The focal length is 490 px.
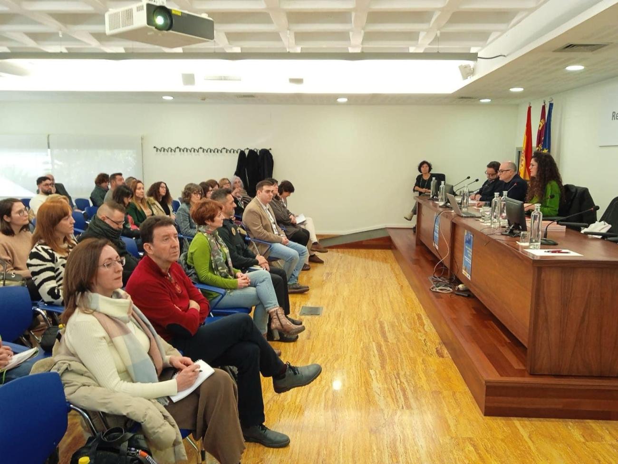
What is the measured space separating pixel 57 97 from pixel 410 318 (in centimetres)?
738

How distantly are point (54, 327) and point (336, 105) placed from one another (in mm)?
7084

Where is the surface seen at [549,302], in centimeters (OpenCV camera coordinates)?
(142, 41, 288)

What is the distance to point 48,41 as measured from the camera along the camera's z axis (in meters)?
5.58

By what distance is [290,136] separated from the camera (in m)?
8.98

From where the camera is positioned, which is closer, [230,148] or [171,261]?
[171,261]

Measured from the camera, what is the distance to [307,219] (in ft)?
25.3

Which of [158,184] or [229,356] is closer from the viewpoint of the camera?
[229,356]

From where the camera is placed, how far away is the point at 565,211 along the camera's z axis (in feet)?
17.8

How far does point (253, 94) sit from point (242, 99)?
2.13 feet

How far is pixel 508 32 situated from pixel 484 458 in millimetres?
4365

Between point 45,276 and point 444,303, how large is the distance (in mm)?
3185

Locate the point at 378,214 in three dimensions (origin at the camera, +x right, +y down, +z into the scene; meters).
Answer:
(1.31, -0.33, 9.18)

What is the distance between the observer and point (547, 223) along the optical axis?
4.01 metres

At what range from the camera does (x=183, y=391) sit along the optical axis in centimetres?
202

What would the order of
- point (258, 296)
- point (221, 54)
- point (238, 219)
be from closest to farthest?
point (258, 296) → point (221, 54) → point (238, 219)

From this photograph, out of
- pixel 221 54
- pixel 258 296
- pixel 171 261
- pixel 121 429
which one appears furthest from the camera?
pixel 221 54

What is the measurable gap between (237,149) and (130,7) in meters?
5.84

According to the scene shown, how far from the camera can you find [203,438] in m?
2.06

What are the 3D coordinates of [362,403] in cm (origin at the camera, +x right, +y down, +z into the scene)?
(34, 108, 306)

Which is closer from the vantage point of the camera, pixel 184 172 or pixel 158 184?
pixel 158 184

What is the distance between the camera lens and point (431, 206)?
6.12 m

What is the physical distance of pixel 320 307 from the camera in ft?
16.5
